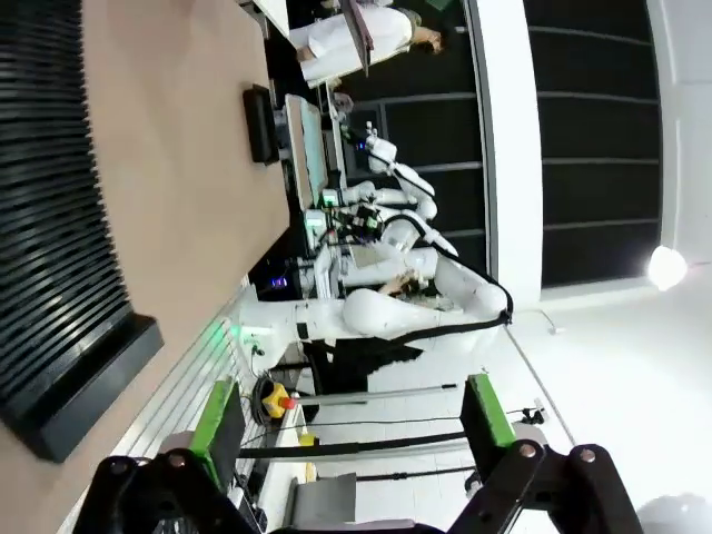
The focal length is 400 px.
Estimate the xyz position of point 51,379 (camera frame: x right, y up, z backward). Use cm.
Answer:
(-21.2, -7.5, -21.8)

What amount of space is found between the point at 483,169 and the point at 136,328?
511.5 cm

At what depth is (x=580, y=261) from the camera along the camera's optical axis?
519.6 centimetres

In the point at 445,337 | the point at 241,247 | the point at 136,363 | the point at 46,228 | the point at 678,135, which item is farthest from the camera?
the point at 678,135

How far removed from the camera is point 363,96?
4.619m

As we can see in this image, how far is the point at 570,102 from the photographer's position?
4390 mm

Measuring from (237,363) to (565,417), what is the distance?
333.9 centimetres

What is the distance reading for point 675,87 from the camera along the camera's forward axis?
148.66 inches

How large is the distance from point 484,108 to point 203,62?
15.176 ft

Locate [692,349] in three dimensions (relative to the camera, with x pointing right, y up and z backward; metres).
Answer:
(3.968, -0.904, -3.490)

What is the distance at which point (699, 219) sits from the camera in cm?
395.7

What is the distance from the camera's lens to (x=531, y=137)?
4428 mm

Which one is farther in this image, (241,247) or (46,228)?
(241,247)

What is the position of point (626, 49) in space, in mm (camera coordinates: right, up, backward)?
(3709, 3055, -3994)

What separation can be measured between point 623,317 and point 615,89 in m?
3.080

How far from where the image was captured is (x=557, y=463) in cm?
10.1

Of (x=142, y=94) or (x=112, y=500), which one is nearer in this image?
(x=112, y=500)

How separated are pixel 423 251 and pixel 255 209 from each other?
594mm

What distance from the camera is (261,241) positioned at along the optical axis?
2.852 feet

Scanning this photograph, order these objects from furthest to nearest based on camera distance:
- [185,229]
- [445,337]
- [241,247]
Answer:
[445,337]
[241,247]
[185,229]

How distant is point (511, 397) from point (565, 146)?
10.779 ft

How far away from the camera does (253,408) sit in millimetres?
1038

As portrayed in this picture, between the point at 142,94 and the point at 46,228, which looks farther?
the point at 142,94
